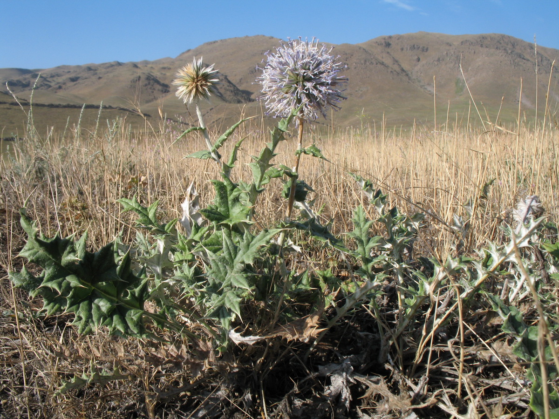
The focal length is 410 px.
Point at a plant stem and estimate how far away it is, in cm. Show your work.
Position in the image: (296, 170)
Edges: (288, 220), (302, 117)
Size in pixels = sqrt((302 - 288)^2 + (220 - 117)^2) = 104 px
True size ≈ 6.2 cm
Depth = focal length * true size / size in pixels = 410 * 6.2 / 104 = 24.4 cm
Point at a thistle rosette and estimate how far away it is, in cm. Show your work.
Position in the image: (301, 79)
Edges: (257, 81), (346, 78)
Size in pixels = sqrt((346 - 257)^2 + (81 - 78)^2) = 89 px
True size ≈ 6.0 cm
Depth = focal length * true size / size in pixels = 410 * 6.0 / 89 = 27.6 cm
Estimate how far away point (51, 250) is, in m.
0.186
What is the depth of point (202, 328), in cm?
26.0
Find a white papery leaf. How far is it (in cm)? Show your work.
Position in the image: (190, 209)
Edges: (189, 235), (192, 182)
Size in pixels = sqrt((192 - 189)^2 + (235 - 182)^2) = 53 px
True size ≈ 3.5 cm
Depth = focal length * true size / size in pixels = 410 * 3.5 / 53 = 27.1 cm
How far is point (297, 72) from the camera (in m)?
0.276
